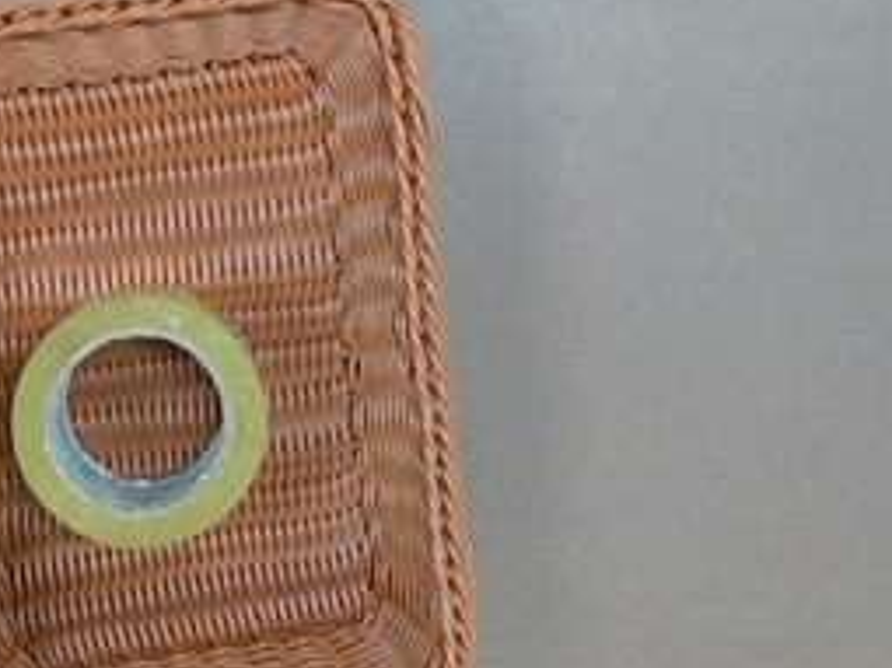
**Hey, quick one: which is bigger in the real world, the tape or the basket at (215, 138)?**
The basket

**Please say which way the tape must be moved horizontally for it to be centred in this photo.**
Right

**The basket at (215, 138) doesn't move. Which direction in the frame, up or down, does the tape have to travel to reach it?**
Up

**Should the basket at (215, 138) be slid right or left to be centred horizontally, assuming the camera doesn't move?**
Right

